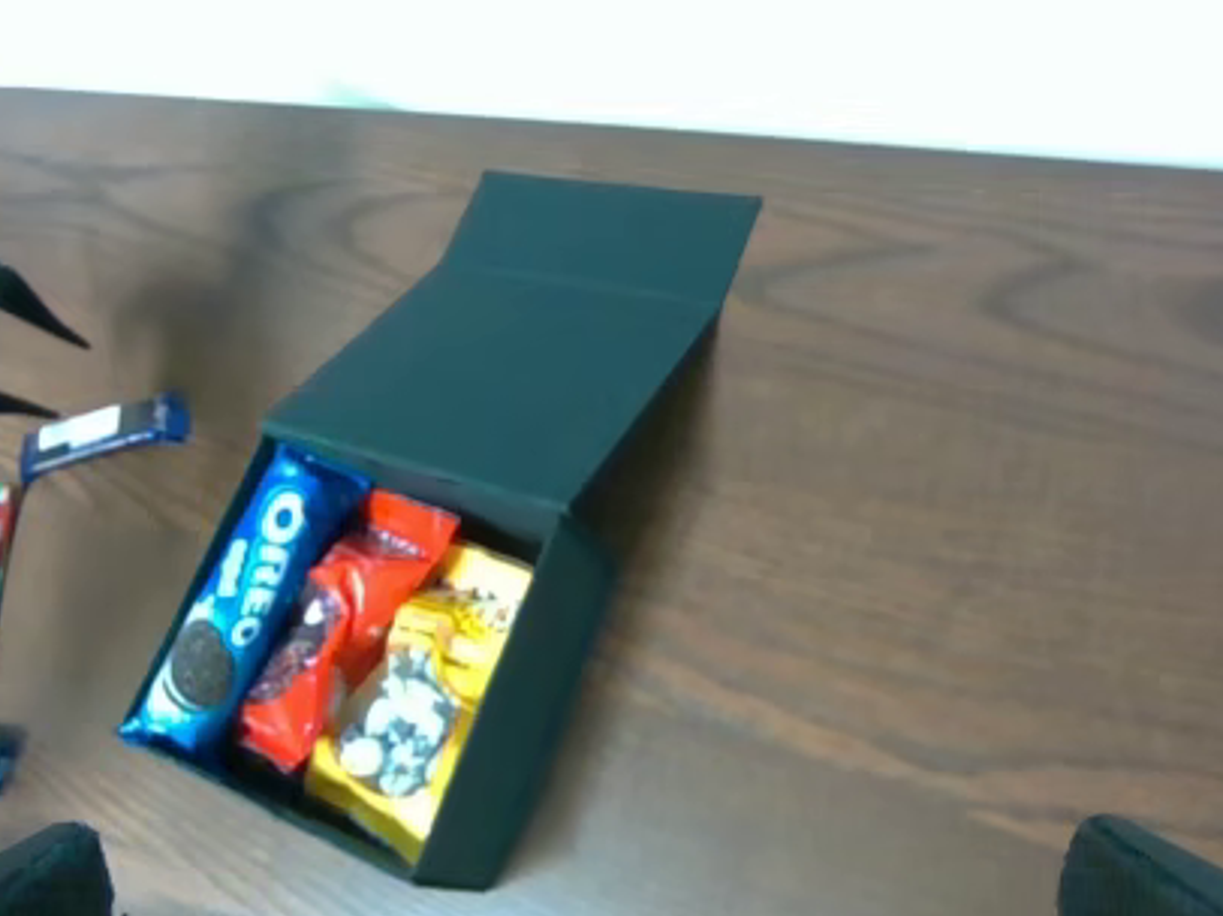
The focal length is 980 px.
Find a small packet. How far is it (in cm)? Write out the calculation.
Location: (378, 567)
Opposite edges: (259, 752), (414, 505)
Size in pixels = √((414 − 259)² + (752 − 505)²) = 292 px
Real size ≈ 15.0 cm
Depth = focal length × real size ÷ size in pixels = 980 × 15.0 ÷ 292 = 50.3 cm
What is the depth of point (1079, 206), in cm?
51.1
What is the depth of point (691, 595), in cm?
50.9
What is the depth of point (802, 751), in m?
0.461
